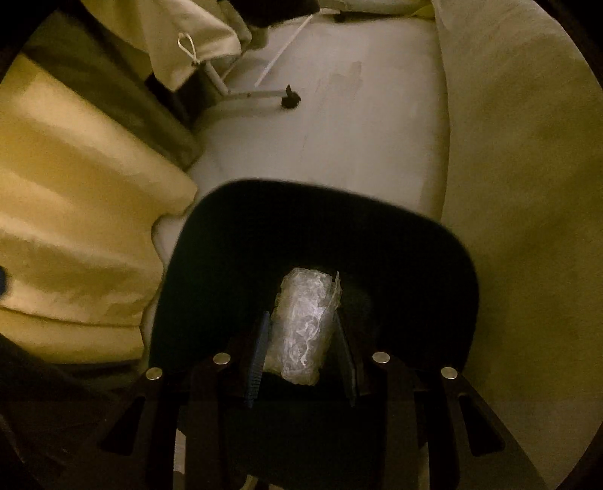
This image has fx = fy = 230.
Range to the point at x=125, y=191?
36.0 centimeters
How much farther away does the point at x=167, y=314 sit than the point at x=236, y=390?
9.8 centimeters
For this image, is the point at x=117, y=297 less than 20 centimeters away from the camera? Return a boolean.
False
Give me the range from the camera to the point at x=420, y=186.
40.1 centimeters
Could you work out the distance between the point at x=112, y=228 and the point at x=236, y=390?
50.5 centimeters
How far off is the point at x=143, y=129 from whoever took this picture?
36.3 centimeters
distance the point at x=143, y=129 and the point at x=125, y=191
14.5 centimeters
